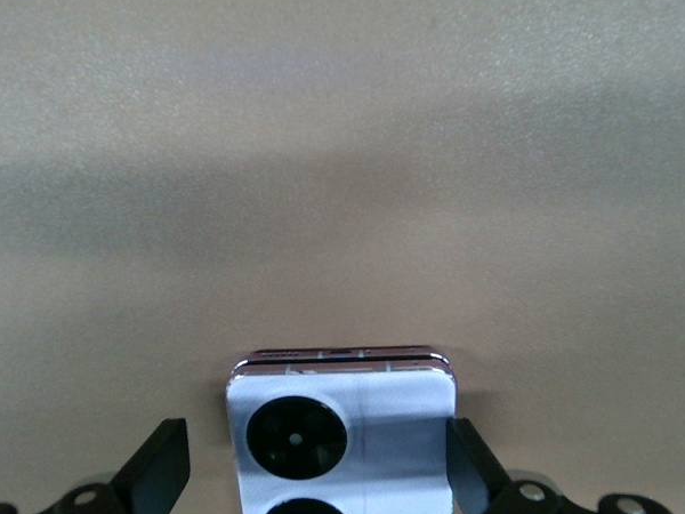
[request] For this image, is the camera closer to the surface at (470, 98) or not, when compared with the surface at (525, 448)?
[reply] Yes.
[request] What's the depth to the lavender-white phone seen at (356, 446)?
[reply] Approximately 140 mm.
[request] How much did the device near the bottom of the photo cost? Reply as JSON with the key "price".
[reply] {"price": "can't tell from the photo"}
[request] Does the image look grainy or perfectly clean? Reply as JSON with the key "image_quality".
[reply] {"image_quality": "grainy"}
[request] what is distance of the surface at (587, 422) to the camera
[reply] It's 150 mm away.
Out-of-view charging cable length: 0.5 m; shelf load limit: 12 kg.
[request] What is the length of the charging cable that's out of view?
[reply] The charging cable is 0.5 m long.
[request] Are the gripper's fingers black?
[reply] Yes, they're black.
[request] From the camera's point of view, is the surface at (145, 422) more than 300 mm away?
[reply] No.
